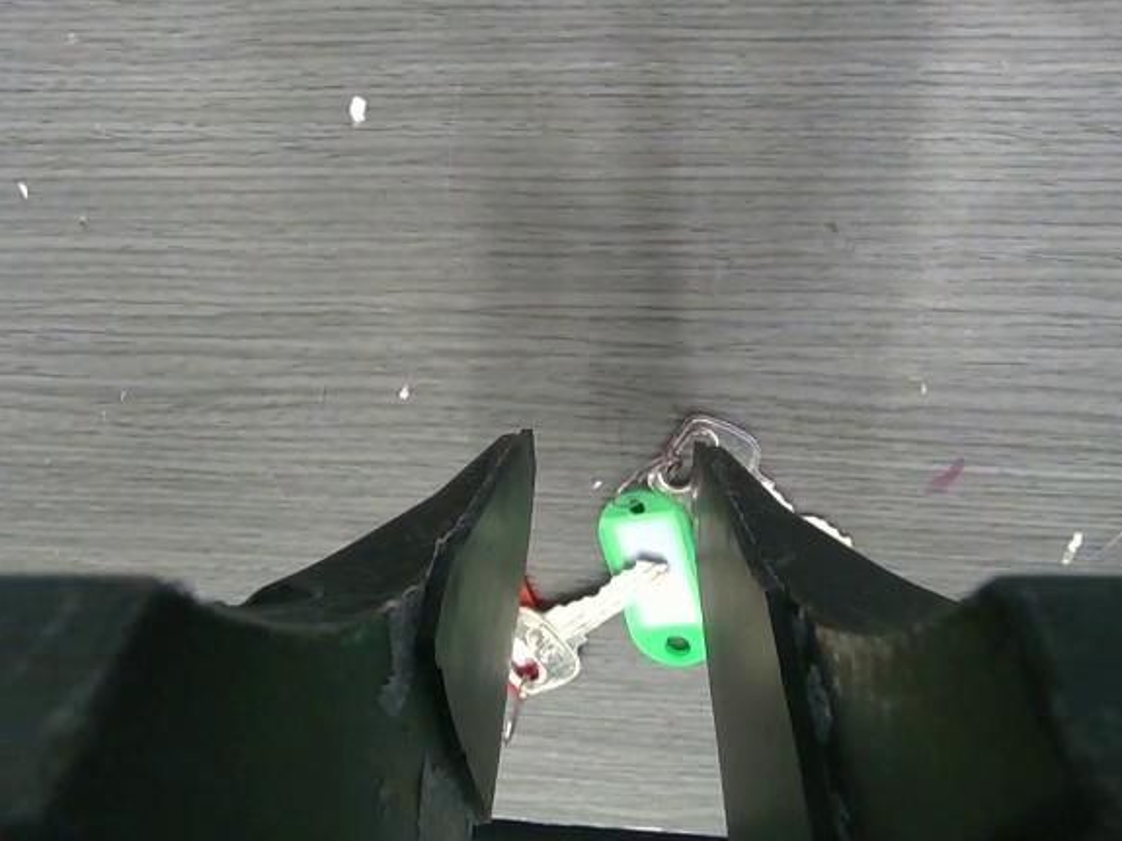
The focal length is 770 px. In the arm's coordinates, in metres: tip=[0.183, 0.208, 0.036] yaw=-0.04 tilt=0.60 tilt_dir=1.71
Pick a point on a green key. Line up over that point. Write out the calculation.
Green key: at (644, 523)
Spot straight below the gripper: (624, 420)
Offset right in the picture ≈ 0.005 m
Offset up in the picture ≈ -0.024 m
Picture right, in the arm's axes = (cos(yaw), sin(yaw)) = (cos(-0.04), sin(-0.04)) = (0.999, -0.040)
Picture up, in the arm's axes = (-sin(yaw), cos(yaw)) = (0.040, 0.999)
Move = offset right · picture right + offset up · picture up = 0.005 · (0.999, -0.040) + (-0.024) · (0.040, 0.999) = (0.004, -0.024) m
Target = tip + move = (0.183, 0.208) + (0.004, -0.024) = (0.187, 0.184) m
Length of the move = √(0.004² + (-0.024)²) = 0.024 m
Lined up before moving (within 0.02 m)? 0.024 ≥ 0.02, so no
